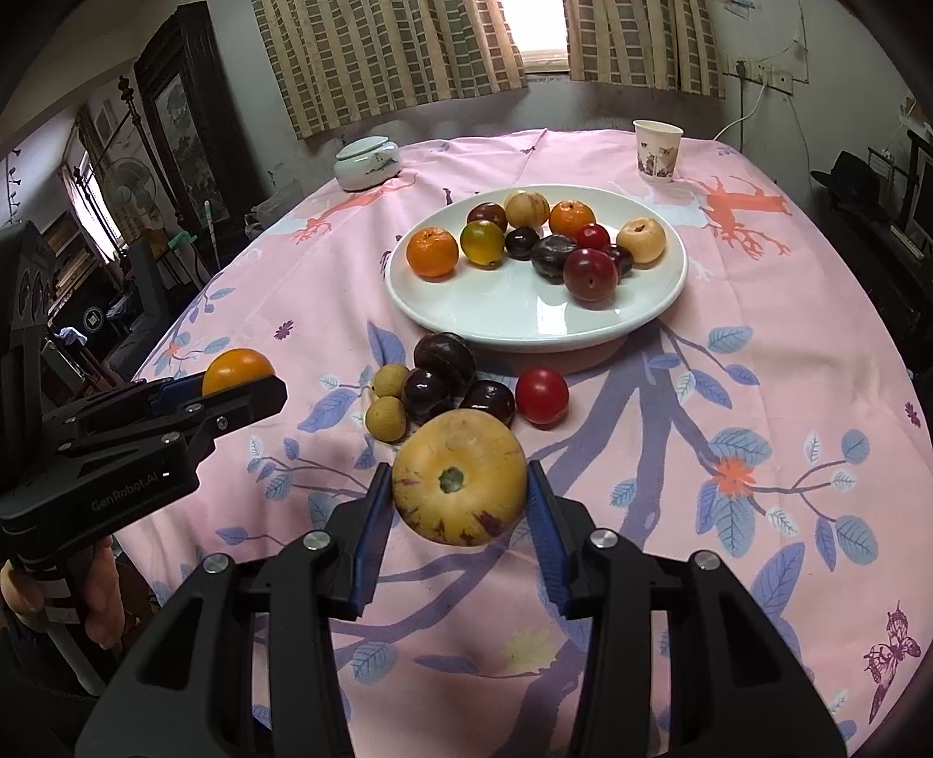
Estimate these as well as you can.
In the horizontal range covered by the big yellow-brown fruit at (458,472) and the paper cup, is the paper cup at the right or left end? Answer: Right.
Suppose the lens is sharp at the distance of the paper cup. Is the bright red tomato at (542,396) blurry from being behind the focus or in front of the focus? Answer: In front of the focus.
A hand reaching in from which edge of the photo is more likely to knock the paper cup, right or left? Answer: Right.
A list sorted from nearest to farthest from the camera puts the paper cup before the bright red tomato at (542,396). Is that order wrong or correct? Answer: Wrong.
